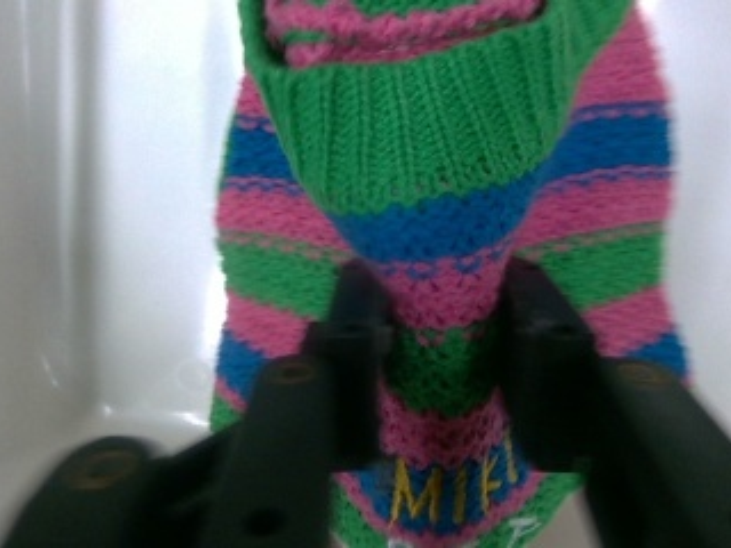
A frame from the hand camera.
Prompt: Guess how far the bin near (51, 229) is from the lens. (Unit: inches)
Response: 5.8 in

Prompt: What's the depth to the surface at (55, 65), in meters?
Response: 0.136 m

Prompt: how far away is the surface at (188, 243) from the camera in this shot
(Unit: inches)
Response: 5.8 in

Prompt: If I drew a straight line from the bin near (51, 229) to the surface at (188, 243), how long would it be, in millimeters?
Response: 39 mm

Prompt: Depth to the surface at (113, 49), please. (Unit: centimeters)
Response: 13.5 cm

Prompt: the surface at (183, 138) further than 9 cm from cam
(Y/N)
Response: Y

